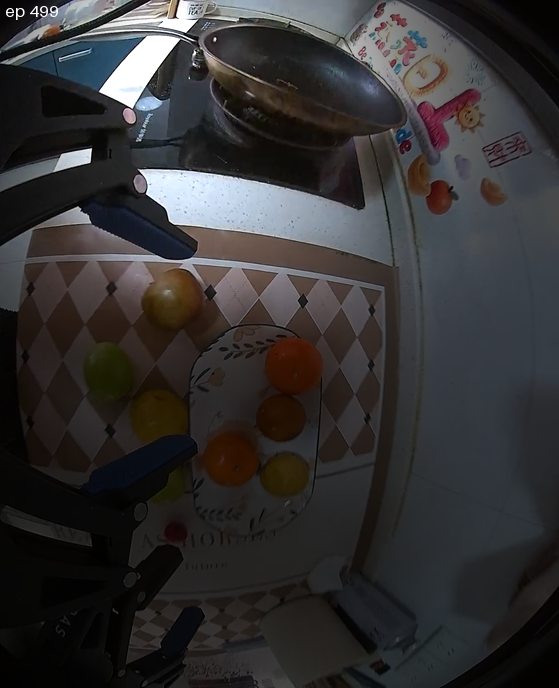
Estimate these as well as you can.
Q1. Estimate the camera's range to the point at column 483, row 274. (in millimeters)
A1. approx. 251 mm

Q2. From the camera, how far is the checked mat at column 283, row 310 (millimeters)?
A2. approx. 332 mm

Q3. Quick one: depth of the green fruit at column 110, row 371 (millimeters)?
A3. approx. 223 mm

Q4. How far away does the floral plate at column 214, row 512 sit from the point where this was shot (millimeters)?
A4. approx. 282 mm

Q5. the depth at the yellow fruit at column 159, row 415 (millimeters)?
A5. approx. 231 mm

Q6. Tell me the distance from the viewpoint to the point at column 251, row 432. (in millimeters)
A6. approx. 311 mm

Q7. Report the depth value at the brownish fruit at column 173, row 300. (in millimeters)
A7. approx. 232 mm

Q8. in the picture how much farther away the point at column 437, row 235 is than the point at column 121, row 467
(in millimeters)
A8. approx. 243 mm

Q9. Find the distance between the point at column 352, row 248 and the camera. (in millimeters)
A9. approx. 370 mm

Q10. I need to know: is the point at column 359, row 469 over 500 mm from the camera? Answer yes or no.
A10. no

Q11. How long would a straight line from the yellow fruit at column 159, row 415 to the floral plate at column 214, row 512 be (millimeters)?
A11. approx. 158 mm

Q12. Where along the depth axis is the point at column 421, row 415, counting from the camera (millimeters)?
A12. approx. 357 mm

